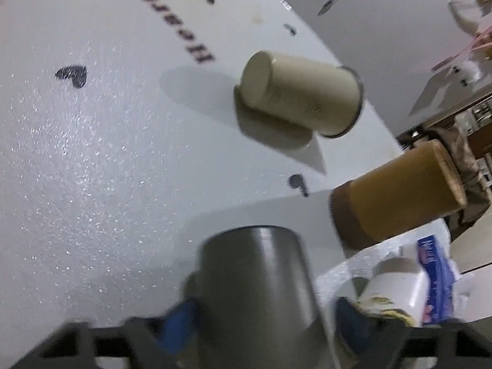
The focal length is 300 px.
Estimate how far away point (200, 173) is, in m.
0.200
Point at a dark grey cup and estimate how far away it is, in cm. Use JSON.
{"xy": [258, 294], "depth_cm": 11.8}
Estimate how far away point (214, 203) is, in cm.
19.9
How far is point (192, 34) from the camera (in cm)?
24.9
